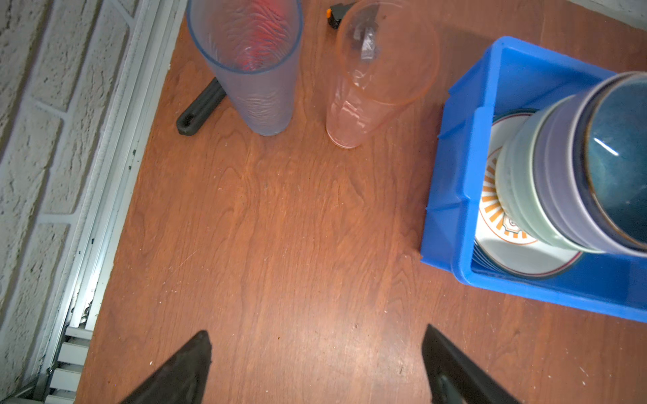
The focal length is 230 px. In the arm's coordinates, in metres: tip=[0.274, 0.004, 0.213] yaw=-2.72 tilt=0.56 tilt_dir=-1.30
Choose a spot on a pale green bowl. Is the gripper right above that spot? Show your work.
Pale green bowl: pixel (518, 195)
Spot straight below the gripper: (301, 265)
Error right in the image ~ 0.225 m
Error up in the image ~ 0.076 m
Image right, in the arm's axes = (cos(yaw), sin(yaw)) = (cos(-2.72), sin(-2.72)) = (-0.912, -0.409)
Image up, in the arm's axes = (-sin(yaw), cos(yaw)) = (0.409, -0.912)
Move = error right * image right + error up * image up = 0.225 * (-0.912, -0.409) + 0.076 * (0.409, -0.912) = (-0.174, -0.161) m
Target = tip + move = (0.274, 0.004) + (-0.174, -0.161) = (0.100, -0.157) m
Length of the move = sqrt((-0.174)**2 + (-0.161)**2) = 0.237 m
Lined up (within 0.02 m)? 0.237 >= 0.02, so no
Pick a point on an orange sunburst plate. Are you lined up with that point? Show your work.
Orange sunburst plate: pixel (497, 224)
Spot straight below the gripper: (301, 265)
Error right in the image ~ 0.248 m
Error up in the image ~ 0.049 m
Image right, in the arm's axes = (cos(yaw), sin(yaw)) = (cos(-2.72), sin(-2.72)) = (-0.912, -0.409)
Image up, in the arm's axes = (-sin(yaw), cos(yaw)) = (0.409, -0.912)
Move = error right * image right + error up * image up = 0.248 * (-0.912, -0.409) + 0.049 * (0.409, -0.912) = (-0.206, -0.146) m
Target = tip + move = (0.274, 0.004) + (-0.206, -0.146) = (0.068, -0.142) m
Length of the move = sqrt((-0.206)**2 + (-0.146)**2) = 0.252 m
Lined up (within 0.02 m)? 0.252 >= 0.02, so no
